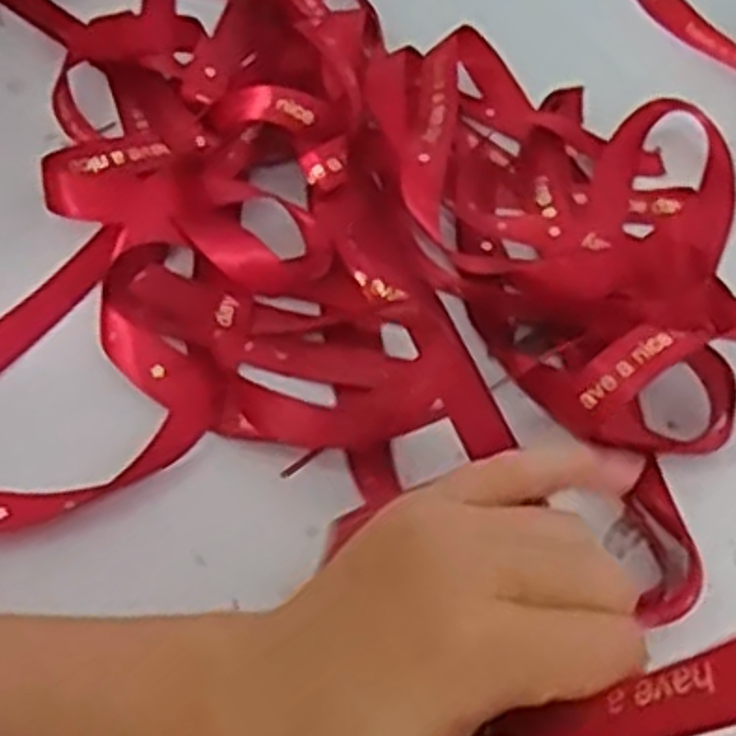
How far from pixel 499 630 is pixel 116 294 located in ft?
0.803

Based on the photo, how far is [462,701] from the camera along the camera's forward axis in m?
0.243

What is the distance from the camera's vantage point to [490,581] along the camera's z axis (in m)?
0.256

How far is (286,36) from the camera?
20.85 inches

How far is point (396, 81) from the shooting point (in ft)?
1.621

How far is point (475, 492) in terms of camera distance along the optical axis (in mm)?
285

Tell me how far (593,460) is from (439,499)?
0.042 meters

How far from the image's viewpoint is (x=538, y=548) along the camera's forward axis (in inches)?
10.54

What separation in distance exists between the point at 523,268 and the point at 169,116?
0.181 meters

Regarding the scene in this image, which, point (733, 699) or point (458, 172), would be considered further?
point (458, 172)

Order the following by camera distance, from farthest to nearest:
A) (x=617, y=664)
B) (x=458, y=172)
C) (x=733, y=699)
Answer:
(x=458, y=172) > (x=617, y=664) > (x=733, y=699)

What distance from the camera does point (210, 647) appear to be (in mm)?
285

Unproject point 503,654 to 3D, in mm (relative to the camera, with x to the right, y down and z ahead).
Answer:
(30, 63, 244)

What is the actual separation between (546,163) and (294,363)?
0.156m

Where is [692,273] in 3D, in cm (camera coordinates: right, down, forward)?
(12.8, -3.7, 42.1)

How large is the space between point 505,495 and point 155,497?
0.162 meters

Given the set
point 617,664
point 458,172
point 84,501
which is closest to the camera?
point 617,664

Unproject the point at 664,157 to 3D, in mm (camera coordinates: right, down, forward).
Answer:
(142, -101, 510)

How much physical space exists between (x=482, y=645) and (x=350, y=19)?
13.99 inches

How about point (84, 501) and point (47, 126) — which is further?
point (47, 126)

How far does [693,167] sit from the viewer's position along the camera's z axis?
503 mm

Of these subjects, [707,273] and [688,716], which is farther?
[707,273]

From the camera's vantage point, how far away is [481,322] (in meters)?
0.443
